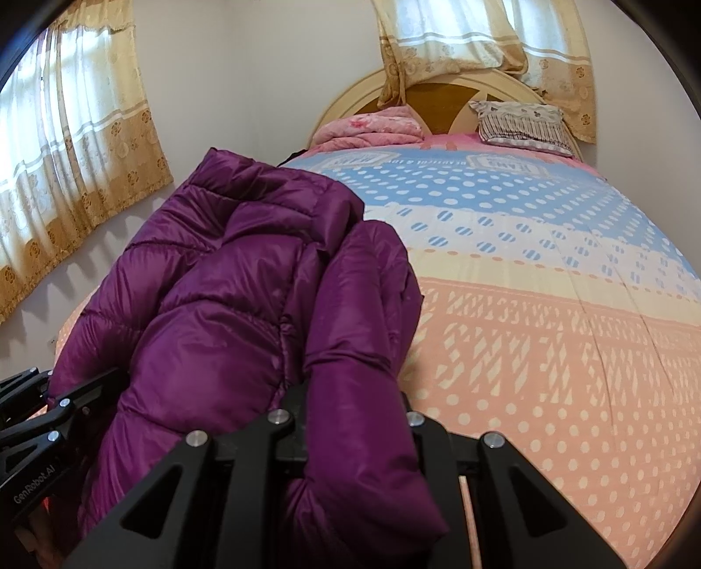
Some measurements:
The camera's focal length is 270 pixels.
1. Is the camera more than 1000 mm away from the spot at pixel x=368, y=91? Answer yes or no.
yes
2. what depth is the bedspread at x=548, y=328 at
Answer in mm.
217
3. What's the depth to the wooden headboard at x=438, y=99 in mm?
1252
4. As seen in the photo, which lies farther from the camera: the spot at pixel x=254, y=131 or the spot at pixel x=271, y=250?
spot at pixel x=254, y=131
